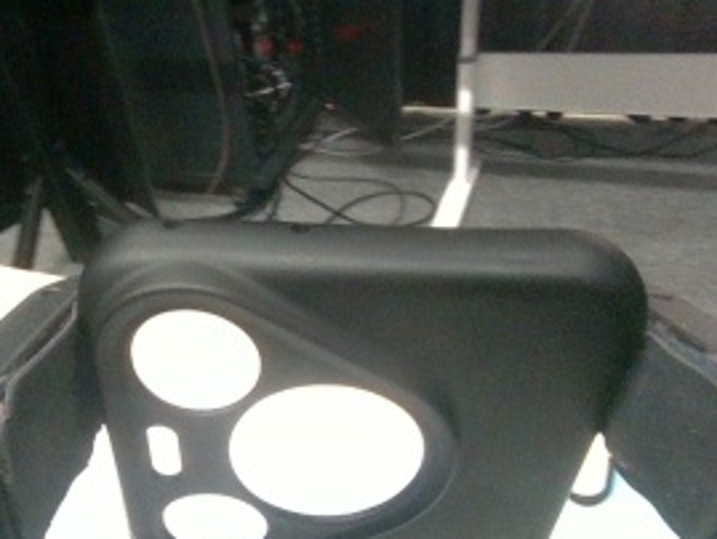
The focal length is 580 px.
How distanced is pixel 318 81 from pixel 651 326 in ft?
6.82

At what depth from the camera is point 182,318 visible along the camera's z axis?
7.4 centimetres

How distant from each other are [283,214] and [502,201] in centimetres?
63.2

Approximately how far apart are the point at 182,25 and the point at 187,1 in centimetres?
6.3

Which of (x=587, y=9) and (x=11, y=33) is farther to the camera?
(x=587, y=9)

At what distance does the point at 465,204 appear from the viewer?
169.0 cm

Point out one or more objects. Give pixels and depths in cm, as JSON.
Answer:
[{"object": "phone case", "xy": [347, 422], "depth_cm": 8.2}]

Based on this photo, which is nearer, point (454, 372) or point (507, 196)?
point (454, 372)

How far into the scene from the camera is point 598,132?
198.2 cm

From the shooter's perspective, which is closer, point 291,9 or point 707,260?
point 707,260

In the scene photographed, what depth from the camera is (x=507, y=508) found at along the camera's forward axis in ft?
0.30

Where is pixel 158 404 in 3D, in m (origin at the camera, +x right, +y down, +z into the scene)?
(-0.029, 0.019, 0.080)

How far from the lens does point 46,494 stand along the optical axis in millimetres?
71

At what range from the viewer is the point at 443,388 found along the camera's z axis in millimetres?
82

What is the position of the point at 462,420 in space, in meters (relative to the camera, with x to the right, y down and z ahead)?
(0.014, 0.021, 0.084)

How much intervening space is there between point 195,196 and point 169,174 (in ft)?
0.37

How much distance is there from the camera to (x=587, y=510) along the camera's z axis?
334 mm

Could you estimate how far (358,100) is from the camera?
1.84 metres
